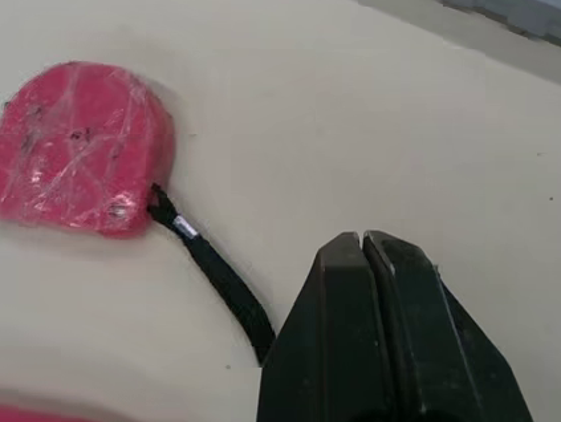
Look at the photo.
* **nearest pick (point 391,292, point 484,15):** point 391,292
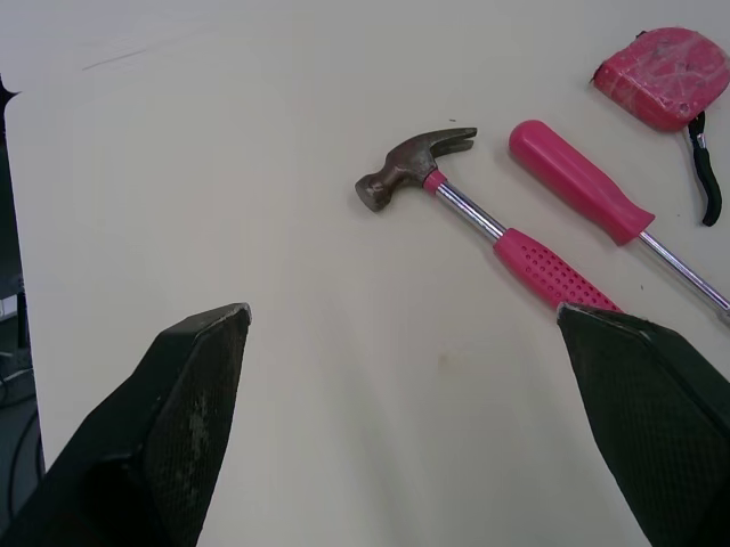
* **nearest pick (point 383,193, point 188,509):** point 188,509
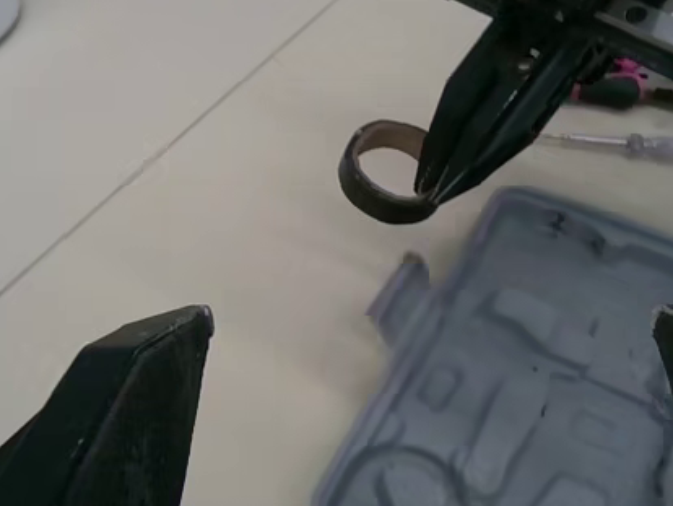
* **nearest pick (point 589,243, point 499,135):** point 499,135
